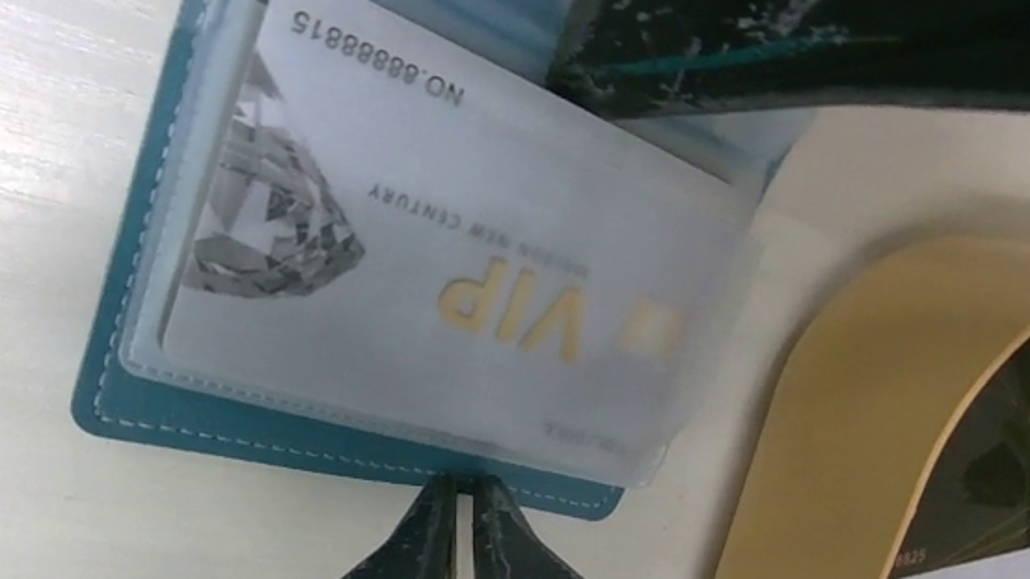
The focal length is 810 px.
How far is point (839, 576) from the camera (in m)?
0.148
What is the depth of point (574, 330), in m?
0.133
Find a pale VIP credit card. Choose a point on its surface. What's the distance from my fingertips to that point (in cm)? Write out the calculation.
Where the fingertips would meet: pixel (462, 490), depth ~ 15.0 cm
Pale VIP credit card: pixel (460, 261), depth ~ 12.1 cm
Ahead = object depth - fingertip depth = 12.1 - 15.0 = -2.9 cm
Right of the fingertips ~ 0.0 cm
Down from the fingertips ~ -3.7 cm
Straight-line distance = sqrt(ahead**2 + right**2 + down**2) = sqrt((-2.9)**2 + 0.0**2 + (-3.7)**2) = 4.7 cm
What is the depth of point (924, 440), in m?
0.132
